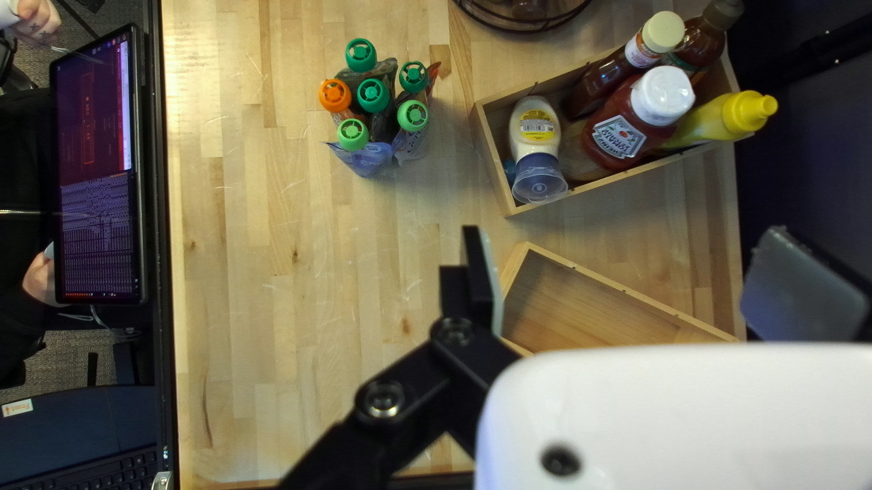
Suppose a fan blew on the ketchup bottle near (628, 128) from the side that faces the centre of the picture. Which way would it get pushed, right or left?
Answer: right
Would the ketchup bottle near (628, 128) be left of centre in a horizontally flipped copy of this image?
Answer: yes
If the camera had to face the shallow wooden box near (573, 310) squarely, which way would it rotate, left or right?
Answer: right
